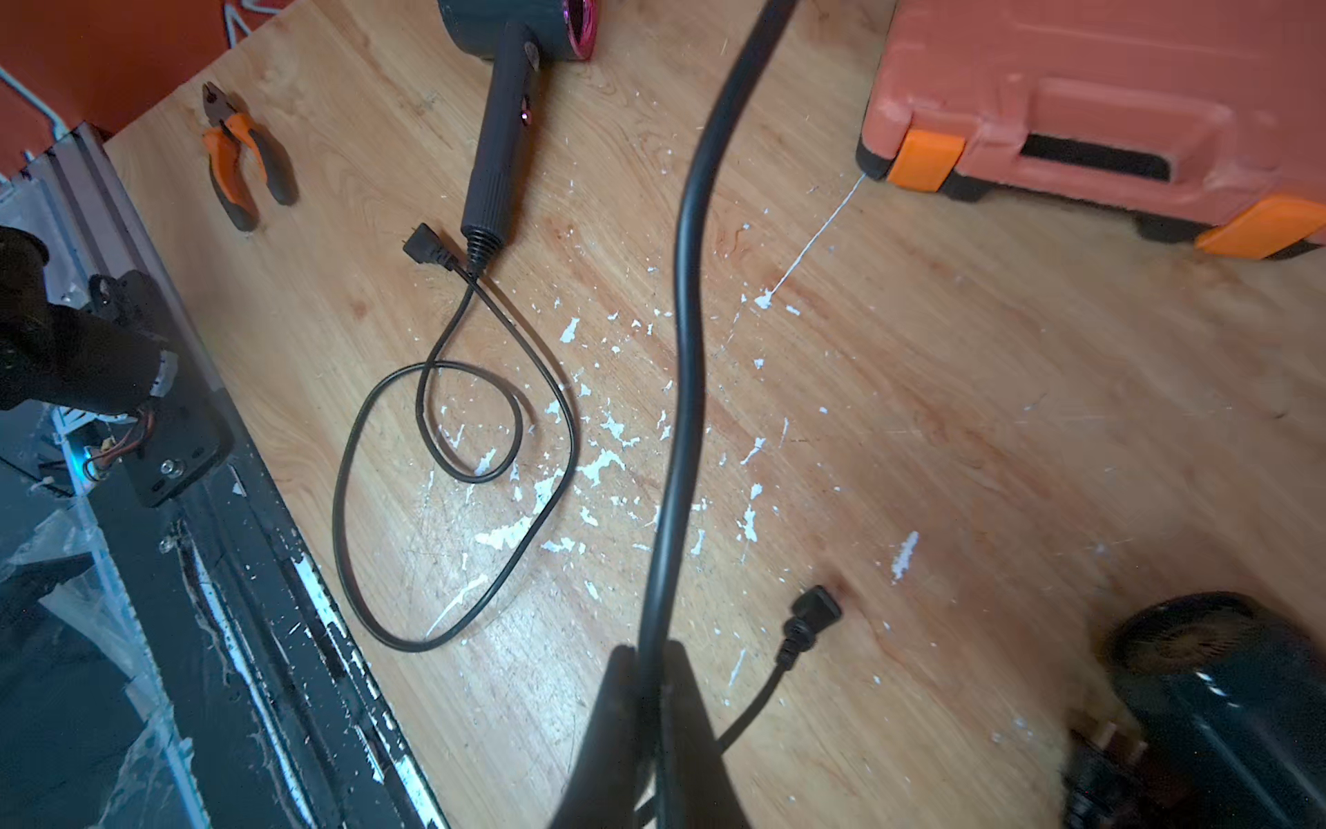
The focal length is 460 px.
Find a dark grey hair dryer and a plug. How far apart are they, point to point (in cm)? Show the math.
Dark grey hair dryer: at (518, 32), depth: about 36.1 cm
Plug: at (817, 611), depth: about 26.3 cm
Gap in the image plane: about 42.7 cm
Depth gap = 36.1 - 26.3 = 9.8 cm
Total distance = sqrt(gap in the image plane^2 + depth gap^2) = sqrt(42.7^2 + 9.8^2) = 43.8 cm
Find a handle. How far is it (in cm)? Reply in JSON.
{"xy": [223, 153], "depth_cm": 41.5}
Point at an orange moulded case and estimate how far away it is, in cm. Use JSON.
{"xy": [1153, 108], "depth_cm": 27.0}
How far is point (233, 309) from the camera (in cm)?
38.5
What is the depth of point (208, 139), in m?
0.41
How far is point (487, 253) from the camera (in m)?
0.35
